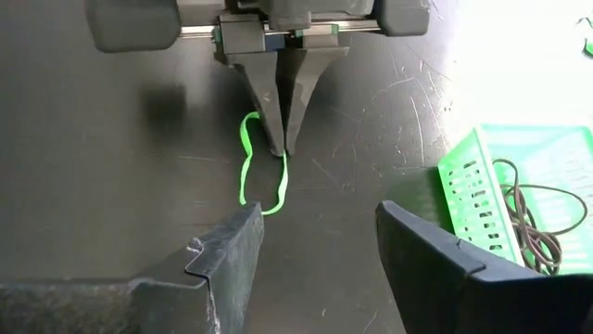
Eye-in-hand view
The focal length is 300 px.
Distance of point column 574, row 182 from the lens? 8.8 in.
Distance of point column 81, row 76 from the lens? 7.5 in.
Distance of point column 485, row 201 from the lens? 7.4 in.
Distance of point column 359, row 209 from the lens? 8.4 in.
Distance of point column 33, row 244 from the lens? 6.1 in.
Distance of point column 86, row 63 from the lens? 7.6 in.
